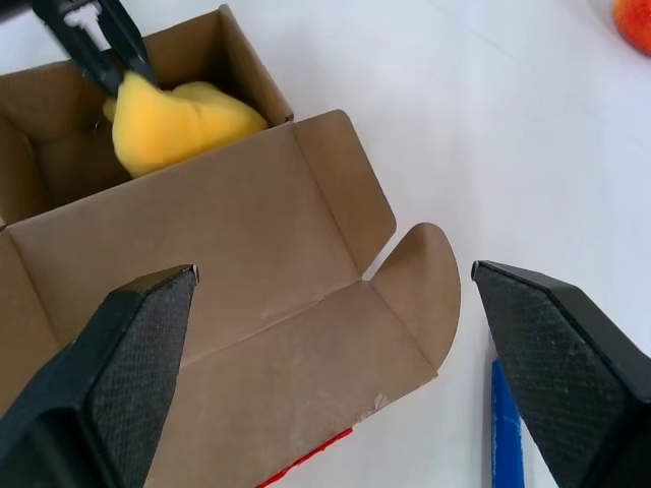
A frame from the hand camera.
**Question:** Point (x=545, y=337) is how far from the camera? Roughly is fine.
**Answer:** 72 mm or so.

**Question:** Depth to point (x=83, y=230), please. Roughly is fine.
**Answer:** It's 179 mm away.

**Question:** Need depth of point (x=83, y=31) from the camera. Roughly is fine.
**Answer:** 178 mm, roughly.

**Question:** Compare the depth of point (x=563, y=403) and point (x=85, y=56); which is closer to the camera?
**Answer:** That's point (x=563, y=403).

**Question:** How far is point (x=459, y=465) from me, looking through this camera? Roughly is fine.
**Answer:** Close to 200 mm.

